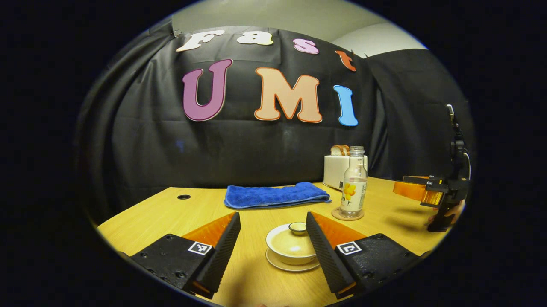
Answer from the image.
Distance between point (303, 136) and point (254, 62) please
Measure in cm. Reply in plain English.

The segment joining point (303, 136) and point (254, 62) has a length of 49.6 cm.

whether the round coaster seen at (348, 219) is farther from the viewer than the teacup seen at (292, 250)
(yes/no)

yes

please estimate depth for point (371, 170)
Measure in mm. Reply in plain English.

The depth of point (371, 170) is 738 mm.

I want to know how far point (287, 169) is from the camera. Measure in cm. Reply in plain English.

The estimated depth of point (287, 169) from the camera is 60.2 cm.

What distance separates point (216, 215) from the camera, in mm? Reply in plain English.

Point (216, 215) is at a depth of 292 mm.

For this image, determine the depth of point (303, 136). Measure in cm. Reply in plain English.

The camera sees point (303, 136) at a depth of 60.3 cm.

